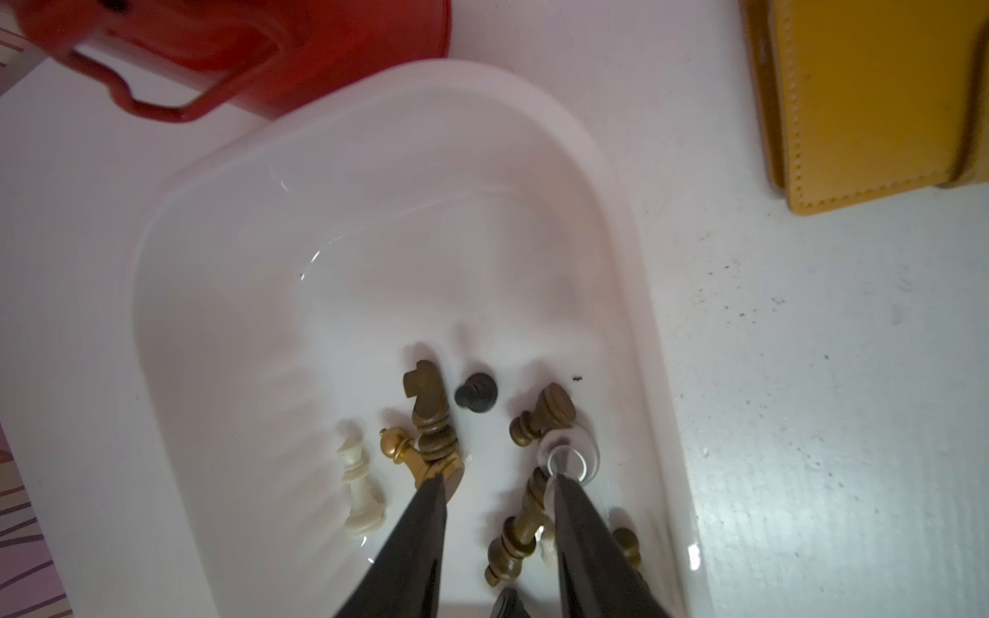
When rendering a z-buffer whose values increase with distance from the camera, which has the smaller value, the white pawn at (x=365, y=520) or the yellow wallet? the yellow wallet
Suppose a hand presses on the camera-view left side of the white pawn and shoves it sideways; will the white pawn go toward the gripper or away from the gripper? toward the gripper
If a person has spotted the white pawn, is looking leftward in the picture the right advice for finding the yellow wallet? no
A vertical line starts at the photo's centre and slides sideways. To reach a side edge without ever crossing the yellow wallet, which way should it slide, right or left? left
